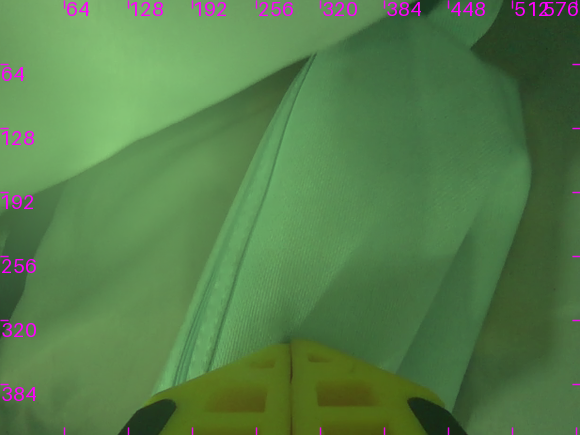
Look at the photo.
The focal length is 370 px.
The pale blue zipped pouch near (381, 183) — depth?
9.9 cm
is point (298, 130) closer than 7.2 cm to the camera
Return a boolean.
false
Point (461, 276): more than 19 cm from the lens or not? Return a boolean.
false
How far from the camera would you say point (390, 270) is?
9.7 cm
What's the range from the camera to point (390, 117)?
10.6 cm
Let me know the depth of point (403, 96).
10.9 cm
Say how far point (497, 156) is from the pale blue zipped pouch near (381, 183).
3.9 cm
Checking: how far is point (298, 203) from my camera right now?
9.5 cm
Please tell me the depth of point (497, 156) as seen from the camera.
10.8 cm
